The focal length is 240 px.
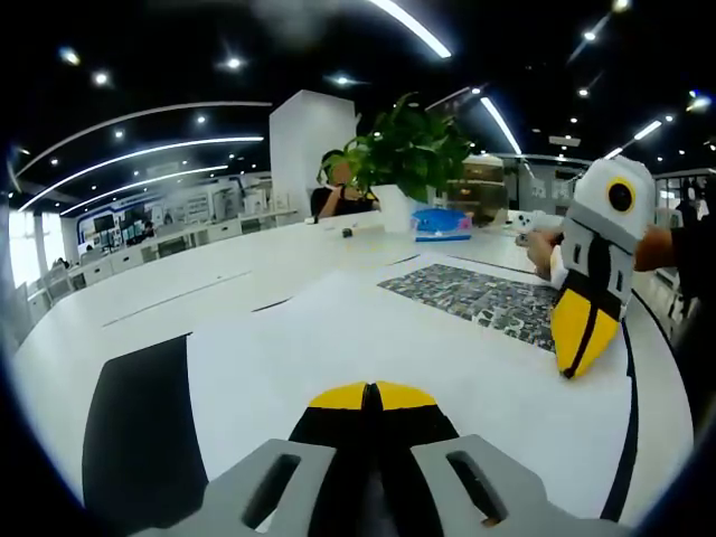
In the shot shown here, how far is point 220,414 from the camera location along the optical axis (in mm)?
98

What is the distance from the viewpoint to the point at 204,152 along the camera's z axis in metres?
3.87

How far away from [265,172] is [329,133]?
102.92 inches

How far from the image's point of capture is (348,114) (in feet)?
10.64

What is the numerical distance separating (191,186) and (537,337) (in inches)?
235.16

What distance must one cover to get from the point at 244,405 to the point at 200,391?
3.9 centimetres

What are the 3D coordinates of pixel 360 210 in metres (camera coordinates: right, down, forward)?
(-0.039, -0.356, 1.350)

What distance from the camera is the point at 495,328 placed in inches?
6.23

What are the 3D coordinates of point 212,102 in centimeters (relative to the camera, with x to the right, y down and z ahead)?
(-241.5, -263.1, 234.4)

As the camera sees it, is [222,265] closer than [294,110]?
Yes

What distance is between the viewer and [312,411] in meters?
0.07

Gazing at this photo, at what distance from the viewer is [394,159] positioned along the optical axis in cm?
47.9

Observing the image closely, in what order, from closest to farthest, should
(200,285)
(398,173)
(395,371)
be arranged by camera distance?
(395,371) < (200,285) < (398,173)

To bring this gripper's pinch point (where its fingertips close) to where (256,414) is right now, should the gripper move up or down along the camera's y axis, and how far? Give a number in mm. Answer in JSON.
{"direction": "down", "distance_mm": 28}

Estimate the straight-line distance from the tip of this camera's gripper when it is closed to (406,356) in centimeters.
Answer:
3.7

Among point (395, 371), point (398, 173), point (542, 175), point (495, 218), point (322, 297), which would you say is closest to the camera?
point (395, 371)

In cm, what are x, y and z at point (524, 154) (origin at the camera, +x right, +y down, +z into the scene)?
(368.0, -274.8, 415.7)

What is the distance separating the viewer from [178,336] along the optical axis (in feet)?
0.57

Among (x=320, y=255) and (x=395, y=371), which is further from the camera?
(x=320, y=255)

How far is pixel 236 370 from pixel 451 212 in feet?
1.64

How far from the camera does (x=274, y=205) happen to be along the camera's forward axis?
2976mm

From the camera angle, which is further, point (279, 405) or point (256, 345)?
point (256, 345)

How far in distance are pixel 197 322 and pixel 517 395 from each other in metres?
0.28

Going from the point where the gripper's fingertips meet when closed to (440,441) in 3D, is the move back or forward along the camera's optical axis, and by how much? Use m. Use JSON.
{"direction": "back", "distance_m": 0.069}

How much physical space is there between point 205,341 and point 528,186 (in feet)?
20.57

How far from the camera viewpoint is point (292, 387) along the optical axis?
125 mm

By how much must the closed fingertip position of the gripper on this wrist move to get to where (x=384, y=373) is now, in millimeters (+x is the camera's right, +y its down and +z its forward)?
(13, 11, 10)
